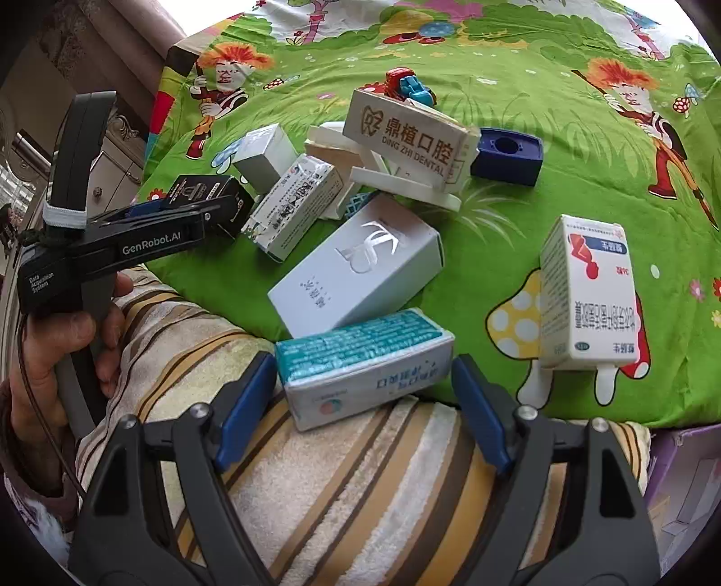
### What's the as-the-crow-flies distance from the surface at column 210, row 128 to the surface at column 180, row 352?
Around 13.0 in

### What's the as-the-crow-flies distance from the surface at column 462, row 191 to the surface at column 229, row 209?
Around 6.6 in

### What's the as-the-crow-flies distance from the surface at column 204, row 304 to the surface at column 578, row 234?
Around 9.8 in

### Find the depth of the surface at column 515, row 225.
Around 5.9 in

### Is the surface at column 210, row 128 nearer to the point the photo was taken from than the surface at column 229, row 209? (yes/no)
No

### From where this photo was taken, how far away is the surface at column 578, row 234?
Around 3.8 in

### So how far away from us is the surface at column 204, row 304 in this picture?
Around 7.7 in

### From the camera, how far is the surface at column 462, row 191?
Around 6.7 in

